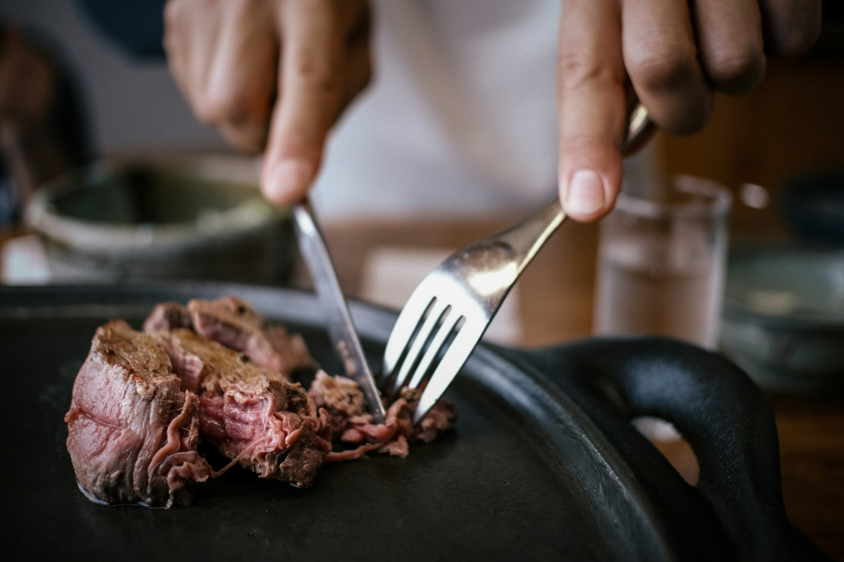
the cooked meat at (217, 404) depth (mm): 340
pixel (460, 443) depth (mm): 359
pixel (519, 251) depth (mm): 341
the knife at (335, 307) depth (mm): 388
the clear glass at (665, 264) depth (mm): 483
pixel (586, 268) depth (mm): 651
